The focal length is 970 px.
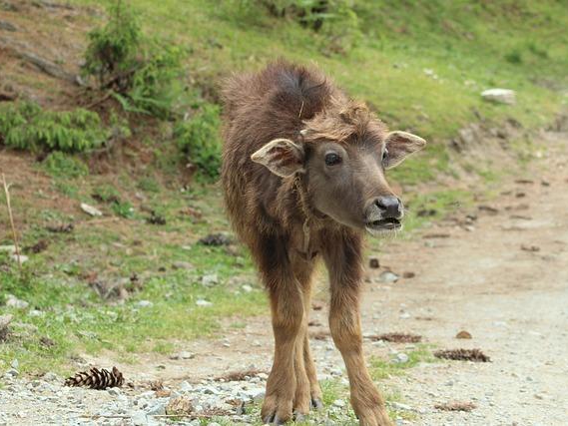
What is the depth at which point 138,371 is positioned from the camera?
945 centimetres

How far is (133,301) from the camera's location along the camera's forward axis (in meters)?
12.3

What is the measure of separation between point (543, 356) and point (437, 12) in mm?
24510

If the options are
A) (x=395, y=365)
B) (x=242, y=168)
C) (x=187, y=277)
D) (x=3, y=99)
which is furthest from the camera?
(x=3, y=99)

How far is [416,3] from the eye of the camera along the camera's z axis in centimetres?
3339

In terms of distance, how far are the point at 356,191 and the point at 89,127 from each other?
1030cm

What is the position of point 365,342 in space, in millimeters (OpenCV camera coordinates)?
(954, 1512, 11351)

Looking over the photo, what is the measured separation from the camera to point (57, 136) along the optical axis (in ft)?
52.8

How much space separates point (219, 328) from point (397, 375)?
291cm

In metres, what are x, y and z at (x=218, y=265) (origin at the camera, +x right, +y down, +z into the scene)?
(-0.96, 0.77, 14.28)

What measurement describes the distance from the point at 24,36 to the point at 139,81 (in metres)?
3.11

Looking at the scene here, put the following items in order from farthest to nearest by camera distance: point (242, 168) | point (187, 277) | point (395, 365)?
point (187, 277)
point (395, 365)
point (242, 168)

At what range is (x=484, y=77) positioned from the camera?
28.9 metres

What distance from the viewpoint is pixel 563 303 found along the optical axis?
44.1 ft

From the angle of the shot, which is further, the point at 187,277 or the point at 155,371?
the point at 187,277

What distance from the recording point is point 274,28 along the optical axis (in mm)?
24707

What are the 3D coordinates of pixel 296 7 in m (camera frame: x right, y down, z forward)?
(0.34, -5.37, 25.44)

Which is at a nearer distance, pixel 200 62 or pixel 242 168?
pixel 242 168

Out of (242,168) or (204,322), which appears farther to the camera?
(204,322)

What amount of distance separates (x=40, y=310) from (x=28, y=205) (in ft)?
12.0

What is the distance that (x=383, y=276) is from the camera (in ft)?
49.1

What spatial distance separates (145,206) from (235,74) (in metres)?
6.29

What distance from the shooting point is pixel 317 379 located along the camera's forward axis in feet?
29.5
